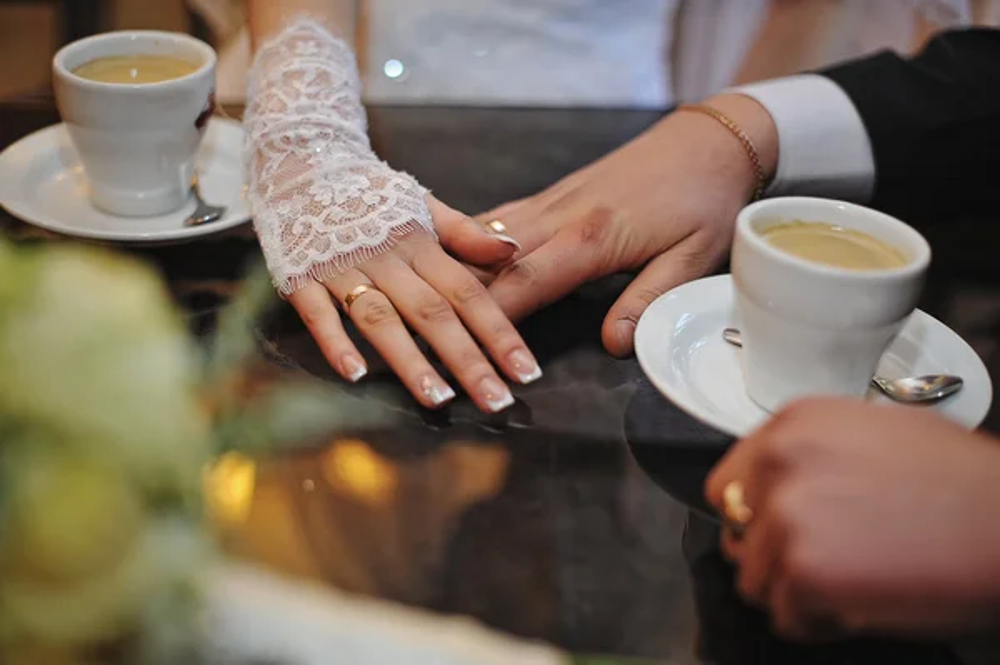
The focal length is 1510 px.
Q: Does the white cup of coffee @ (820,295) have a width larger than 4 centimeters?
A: yep
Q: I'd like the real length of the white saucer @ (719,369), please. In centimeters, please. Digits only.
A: 14.1
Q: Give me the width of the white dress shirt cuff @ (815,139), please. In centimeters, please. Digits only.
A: 7.4
